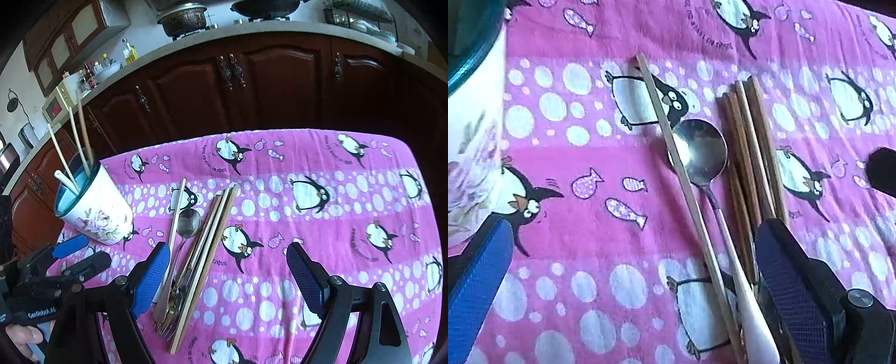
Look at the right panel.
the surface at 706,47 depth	26.7 cm.
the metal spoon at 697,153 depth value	23.5 cm.
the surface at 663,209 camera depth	21.4 cm.
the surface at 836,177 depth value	26.5 cm.
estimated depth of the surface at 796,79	29.3 cm.
